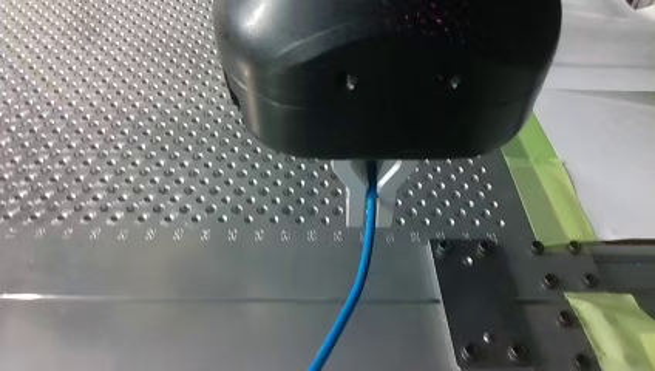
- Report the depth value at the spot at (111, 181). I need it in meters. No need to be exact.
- 0.38 meters.
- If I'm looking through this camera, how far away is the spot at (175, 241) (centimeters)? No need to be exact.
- 35 centimeters.
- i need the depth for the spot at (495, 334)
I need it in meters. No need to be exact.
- 0.30 meters.
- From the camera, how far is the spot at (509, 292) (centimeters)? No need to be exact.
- 33 centimeters.
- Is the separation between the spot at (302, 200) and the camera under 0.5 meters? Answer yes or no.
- Yes.
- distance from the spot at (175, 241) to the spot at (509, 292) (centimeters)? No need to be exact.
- 24 centimeters.
